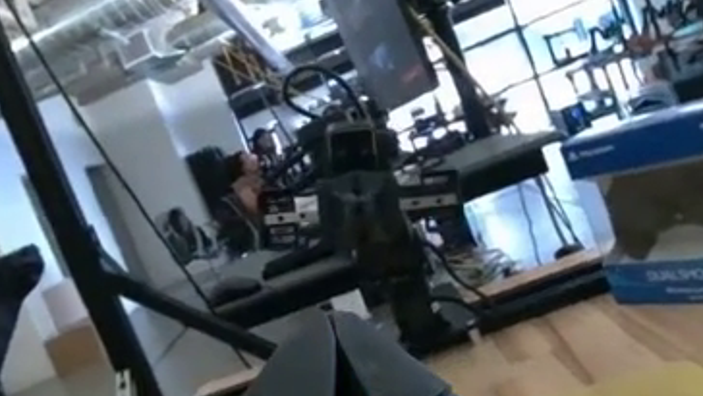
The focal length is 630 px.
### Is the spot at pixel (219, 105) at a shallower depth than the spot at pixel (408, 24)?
No.

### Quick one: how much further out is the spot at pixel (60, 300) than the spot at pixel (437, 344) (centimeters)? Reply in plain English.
About 421.1 centimeters.

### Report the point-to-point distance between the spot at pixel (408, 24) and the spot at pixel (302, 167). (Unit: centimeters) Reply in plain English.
approx 59.8 centimeters

